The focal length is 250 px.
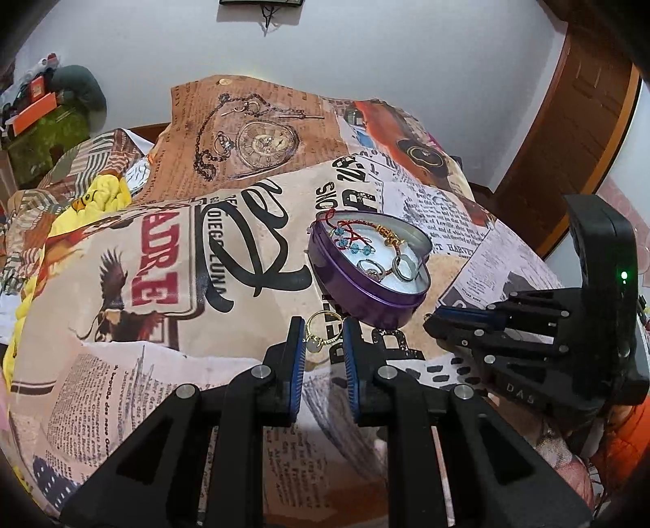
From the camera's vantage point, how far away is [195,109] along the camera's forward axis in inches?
16.10

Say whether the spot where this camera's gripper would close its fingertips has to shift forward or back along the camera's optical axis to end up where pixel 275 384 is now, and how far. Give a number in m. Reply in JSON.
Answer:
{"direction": "back", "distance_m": 0.056}

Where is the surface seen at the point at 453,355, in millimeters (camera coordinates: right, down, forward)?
(92, 67, 153)

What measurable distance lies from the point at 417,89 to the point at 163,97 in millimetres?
1477

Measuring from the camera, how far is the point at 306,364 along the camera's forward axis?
145 mm

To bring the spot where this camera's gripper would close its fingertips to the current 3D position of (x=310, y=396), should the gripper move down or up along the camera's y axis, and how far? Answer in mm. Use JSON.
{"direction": "down", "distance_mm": 41}

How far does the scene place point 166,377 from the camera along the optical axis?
0.11m

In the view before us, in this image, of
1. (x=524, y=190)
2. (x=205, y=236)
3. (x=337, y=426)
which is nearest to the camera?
(x=337, y=426)

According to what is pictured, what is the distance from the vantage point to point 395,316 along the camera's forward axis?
15.8cm

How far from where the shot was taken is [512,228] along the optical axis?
1.65 m

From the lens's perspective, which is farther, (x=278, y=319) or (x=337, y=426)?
(x=278, y=319)

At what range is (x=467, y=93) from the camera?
1186 mm

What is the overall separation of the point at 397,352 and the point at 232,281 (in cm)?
13.6

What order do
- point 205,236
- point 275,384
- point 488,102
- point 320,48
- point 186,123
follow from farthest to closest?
point 488,102 > point 320,48 > point 186,123 > point 205,236 > point 275,384

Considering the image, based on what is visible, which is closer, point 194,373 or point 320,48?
point 194,373

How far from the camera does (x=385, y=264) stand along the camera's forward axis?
17.8 centimetres

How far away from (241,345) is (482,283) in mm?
233

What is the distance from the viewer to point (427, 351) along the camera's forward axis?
0.15 metres

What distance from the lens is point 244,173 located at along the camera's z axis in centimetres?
42.2

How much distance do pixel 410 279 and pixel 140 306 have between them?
0.629ft

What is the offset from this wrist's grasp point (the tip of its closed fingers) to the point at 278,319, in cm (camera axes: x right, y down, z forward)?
(-3.3, 0.6, 4.1)

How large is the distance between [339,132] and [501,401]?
0.52 m

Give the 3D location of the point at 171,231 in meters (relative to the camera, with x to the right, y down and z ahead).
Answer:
(-0.133, -0.026, 0.185)

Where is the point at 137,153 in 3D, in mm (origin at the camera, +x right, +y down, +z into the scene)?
(-619, -356, 591)

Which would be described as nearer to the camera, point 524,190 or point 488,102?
point 488,102

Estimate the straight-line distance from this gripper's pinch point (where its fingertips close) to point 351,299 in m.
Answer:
0.04

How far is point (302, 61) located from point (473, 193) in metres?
1.71
